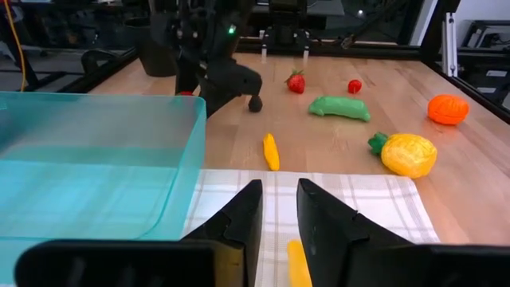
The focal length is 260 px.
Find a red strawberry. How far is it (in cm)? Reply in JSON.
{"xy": [295, 82], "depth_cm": 47.7}
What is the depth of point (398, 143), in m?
0.290
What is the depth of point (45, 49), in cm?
326.5
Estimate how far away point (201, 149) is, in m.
0.296
